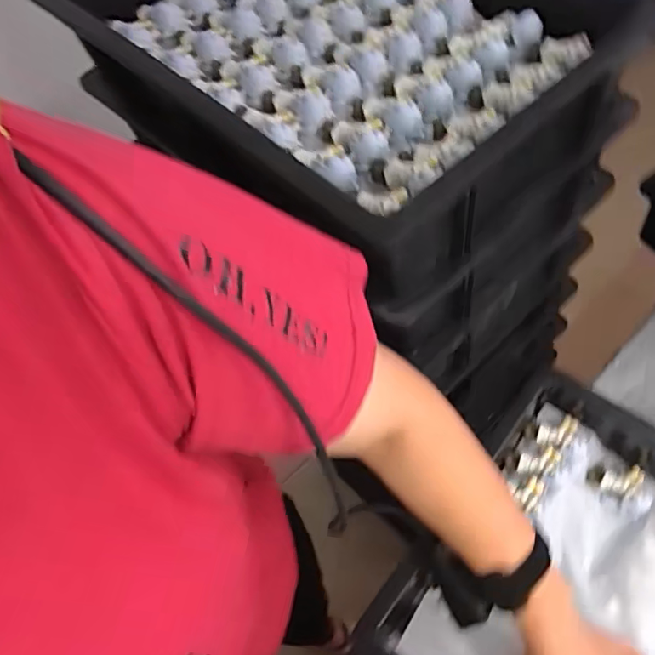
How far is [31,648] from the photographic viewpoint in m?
0.199

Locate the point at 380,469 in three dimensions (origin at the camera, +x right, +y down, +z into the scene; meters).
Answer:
(0.037, 0.097, 0.358)

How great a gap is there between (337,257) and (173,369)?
0.119 metres

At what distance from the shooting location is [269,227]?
10.36 inches

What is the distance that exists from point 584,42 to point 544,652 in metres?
0.477

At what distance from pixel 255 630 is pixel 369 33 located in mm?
505

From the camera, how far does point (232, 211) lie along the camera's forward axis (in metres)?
0.249

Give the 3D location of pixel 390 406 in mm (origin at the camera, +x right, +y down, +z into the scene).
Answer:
(40, 49, 328)

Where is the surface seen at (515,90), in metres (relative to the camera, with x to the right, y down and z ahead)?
(0.150, -0.183, 0.433)

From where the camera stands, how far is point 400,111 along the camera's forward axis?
17.61 inches

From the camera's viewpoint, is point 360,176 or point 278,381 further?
point 360,176

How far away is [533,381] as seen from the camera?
0.490 metres

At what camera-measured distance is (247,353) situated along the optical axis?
0.224 meters

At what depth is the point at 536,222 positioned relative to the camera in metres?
0.433

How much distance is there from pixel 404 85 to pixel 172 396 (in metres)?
0.371

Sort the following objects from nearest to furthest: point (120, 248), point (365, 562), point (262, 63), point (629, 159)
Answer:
1. point (120, 248)
2. point (262, 63)
3. point (629, 159)
4. point (365, 562)

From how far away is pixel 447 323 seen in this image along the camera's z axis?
0.437 m

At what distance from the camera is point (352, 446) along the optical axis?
356 millimetres

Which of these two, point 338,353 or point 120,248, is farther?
point 338,353

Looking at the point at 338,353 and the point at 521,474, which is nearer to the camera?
the point at 338,353

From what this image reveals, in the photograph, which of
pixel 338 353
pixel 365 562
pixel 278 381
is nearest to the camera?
pixel 278 381

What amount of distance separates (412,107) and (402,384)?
0.765 ft

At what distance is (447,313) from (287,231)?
0.632 feet
